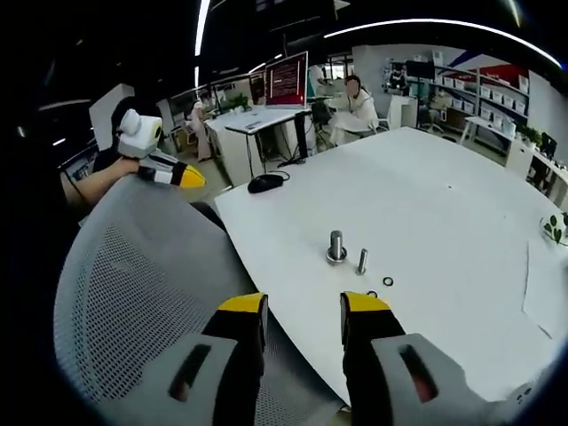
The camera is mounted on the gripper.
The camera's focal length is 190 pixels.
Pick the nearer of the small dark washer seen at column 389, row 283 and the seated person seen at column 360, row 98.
The small dark washer.
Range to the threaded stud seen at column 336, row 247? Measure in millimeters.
298 mm.
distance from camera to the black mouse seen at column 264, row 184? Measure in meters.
0.554 m.
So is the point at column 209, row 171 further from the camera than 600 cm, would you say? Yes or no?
No.
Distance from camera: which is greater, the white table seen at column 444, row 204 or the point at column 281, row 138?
The point at column 281, row 138.
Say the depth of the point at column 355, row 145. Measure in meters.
0.777 m.
